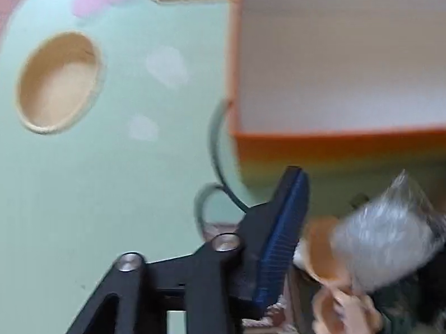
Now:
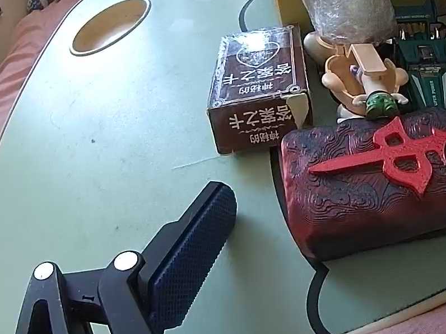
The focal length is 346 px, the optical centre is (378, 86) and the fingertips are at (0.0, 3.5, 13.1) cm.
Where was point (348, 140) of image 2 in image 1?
out of view
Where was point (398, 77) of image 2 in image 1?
[376, 321]
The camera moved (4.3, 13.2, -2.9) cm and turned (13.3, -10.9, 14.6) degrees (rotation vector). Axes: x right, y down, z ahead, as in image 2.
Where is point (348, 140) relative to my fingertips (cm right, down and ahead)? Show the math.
Same point in image 1: out of view, so can't triangulate
Estimated depth ~ 10.0 cm
Right of the camera = (x - centre x) * depth / focal length = (348 - 378) * 10.0 / 346 = -0.9 cm
Down from the camera = (y - centre y) * depth / focal length = (140 - 86) * 10.0 / 346 = 1.6 cm
From the fingertips = (right, down, depth) - fingertips = (-0.9, 1.6, 10.0) - (0.0, 3.5, 13.1) = (-0.9, -1.9, -3.1) cm
If I closed now, would that point be between the fingertips? no
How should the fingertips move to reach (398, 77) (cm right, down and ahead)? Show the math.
Same point in image 1: (376, 321)
Lens distortion: too large to triangulate
Estimated depth ~ 12.5 cm
Right of the camera = (x - centre x) * depth / focal length = (398 - 378) * 12.5 / 346 = 0.7 cm
Down from the camera = (y - centre y) * depth / focal length = (77 - 86) * 12.5 / 346 = -0.3 cm
From the fingertips = (right, down, depth) - fingertips = (0.7, -0.3, 12.5) - (0.0, 3.5, 13.1) = (0.7, -3.8, -0.6) cm
If I closed now, would that point be between the fingertips? no
